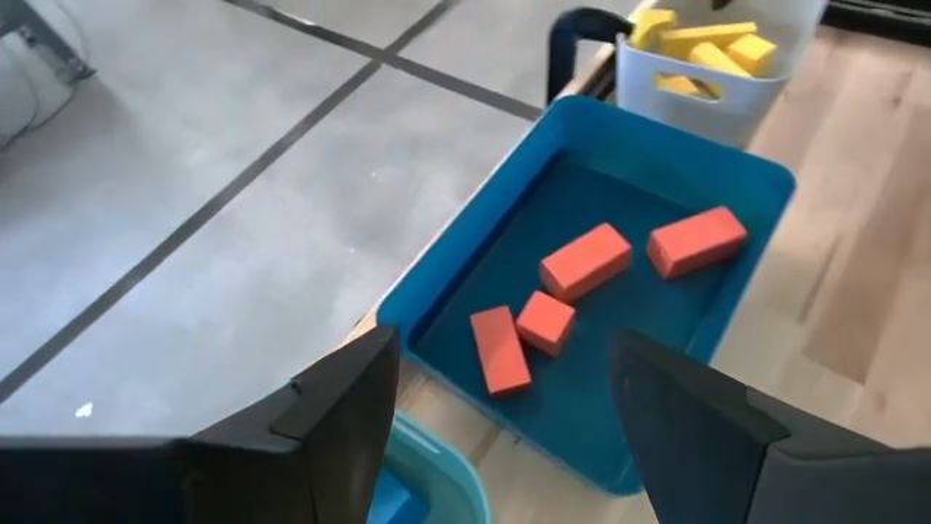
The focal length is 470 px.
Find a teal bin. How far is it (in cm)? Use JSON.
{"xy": [425, 463], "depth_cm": 30.7}
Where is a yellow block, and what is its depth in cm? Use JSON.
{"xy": [677, 38], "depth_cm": 45.2}
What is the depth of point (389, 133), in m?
1.718
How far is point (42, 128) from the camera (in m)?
2.042
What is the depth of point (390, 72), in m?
1.917
